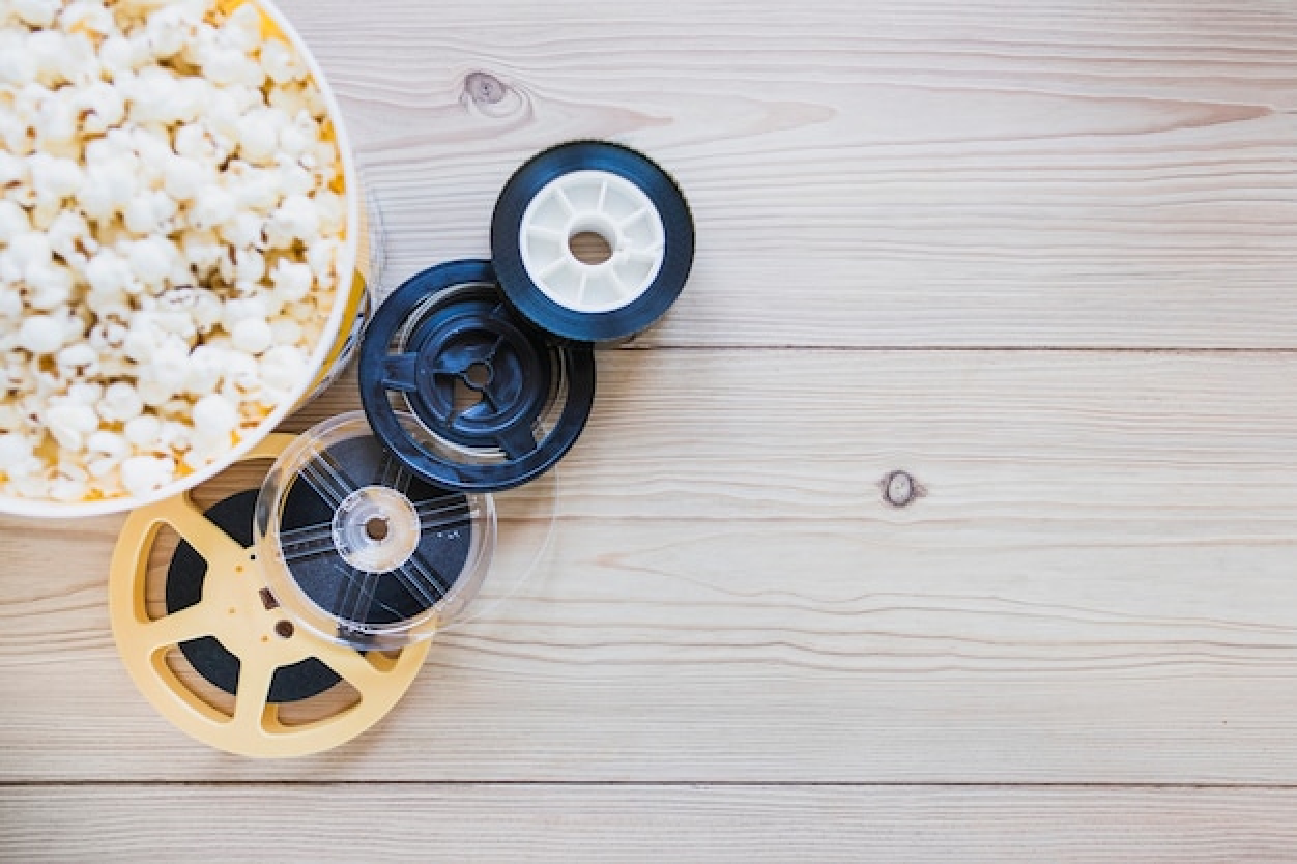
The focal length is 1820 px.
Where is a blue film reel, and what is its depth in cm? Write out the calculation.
Pixel: (471, 382)
Opposite edges: (378, 309), (562, 454)
Apparent size = √((562 − 378)² + (454 − 309)²) = 234 px
Actual size ≈ 7.4 cm
Depth = focal length × actual size / apparent size = 1820 × 7.4 / 234 = 57.6 cm
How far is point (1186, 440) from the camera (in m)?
0.607
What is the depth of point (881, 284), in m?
0.598
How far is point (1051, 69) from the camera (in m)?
0.599
